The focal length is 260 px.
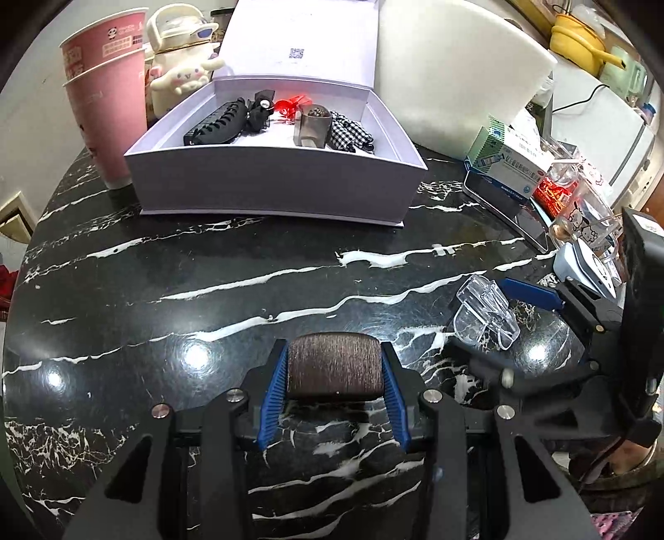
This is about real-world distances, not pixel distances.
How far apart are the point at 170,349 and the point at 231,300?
0.048 m

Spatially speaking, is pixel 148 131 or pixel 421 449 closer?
pixel 421 449

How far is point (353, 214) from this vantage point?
0.630ft

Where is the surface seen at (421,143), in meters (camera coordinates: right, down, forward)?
(0.132, -0.199, 0.314)

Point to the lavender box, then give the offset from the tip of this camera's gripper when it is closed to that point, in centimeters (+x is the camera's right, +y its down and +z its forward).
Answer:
[270, 185], offset (-4.1, -10.1, 3.3)

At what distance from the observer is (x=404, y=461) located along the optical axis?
0.353ft

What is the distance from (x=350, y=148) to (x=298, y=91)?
0.135m

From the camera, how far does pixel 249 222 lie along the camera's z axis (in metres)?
0.179

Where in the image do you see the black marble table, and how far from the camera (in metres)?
(208, 266), 0.152 metres

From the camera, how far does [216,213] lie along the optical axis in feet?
0.584

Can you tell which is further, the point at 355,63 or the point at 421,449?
the point at 355,63

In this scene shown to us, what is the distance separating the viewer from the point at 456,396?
13.2cm

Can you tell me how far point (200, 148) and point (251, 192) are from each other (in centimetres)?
5.0

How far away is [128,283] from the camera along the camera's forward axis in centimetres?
13.3

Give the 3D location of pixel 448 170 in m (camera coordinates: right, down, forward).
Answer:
(0.159, -0.150, 0.294)

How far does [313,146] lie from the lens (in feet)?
0.767

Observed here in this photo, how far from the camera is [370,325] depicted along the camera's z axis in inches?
5.92

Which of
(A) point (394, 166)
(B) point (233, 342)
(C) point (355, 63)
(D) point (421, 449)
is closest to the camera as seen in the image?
(D) point (421, 449)

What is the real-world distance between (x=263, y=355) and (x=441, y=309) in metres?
0.121

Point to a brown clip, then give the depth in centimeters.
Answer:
(334, 368), 9.4 centimeters
